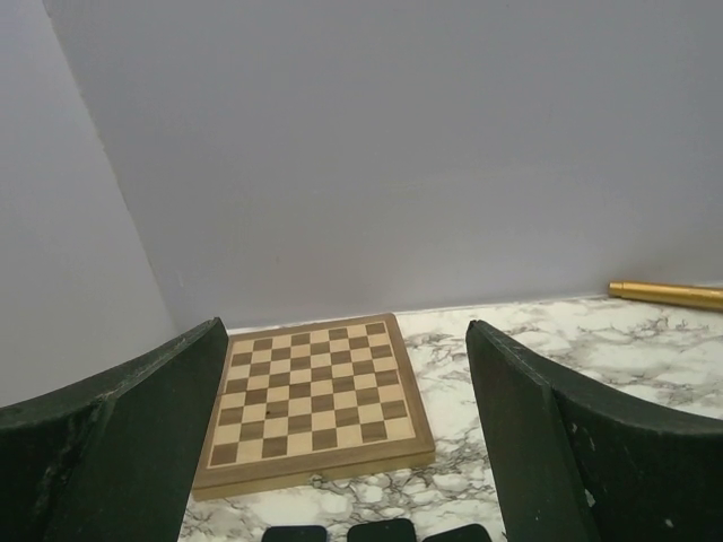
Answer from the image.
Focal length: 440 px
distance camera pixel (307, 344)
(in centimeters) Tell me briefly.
The z-distance from the camera to pixel (307, 344) is 70.8 centimeters.
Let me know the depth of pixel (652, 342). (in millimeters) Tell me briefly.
From where the picture was taken, pixel (652, 342) is about 675 millimeters away.
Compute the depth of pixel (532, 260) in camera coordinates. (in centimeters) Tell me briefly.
Pixel (532, 260) appears at a camera distance of 76.5 centimeters.
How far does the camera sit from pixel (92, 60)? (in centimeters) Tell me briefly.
In camera coordinates, pixel (92, 60) has a depth of 58.9 centimeters.
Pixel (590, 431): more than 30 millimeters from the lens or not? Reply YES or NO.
YES.
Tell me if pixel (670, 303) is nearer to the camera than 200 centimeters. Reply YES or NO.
YES.
